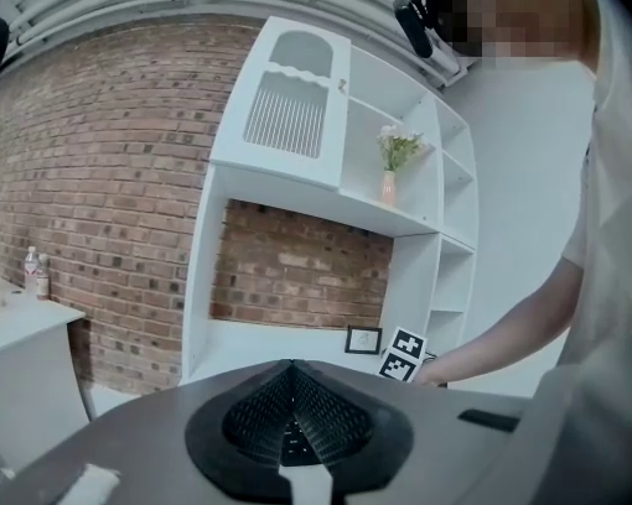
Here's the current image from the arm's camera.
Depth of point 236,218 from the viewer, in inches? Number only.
26.0
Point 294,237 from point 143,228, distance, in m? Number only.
0.599
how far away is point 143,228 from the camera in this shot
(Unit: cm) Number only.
53.1
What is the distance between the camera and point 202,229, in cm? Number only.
35.6
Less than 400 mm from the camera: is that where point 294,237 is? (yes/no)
No.
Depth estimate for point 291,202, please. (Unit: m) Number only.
0.580
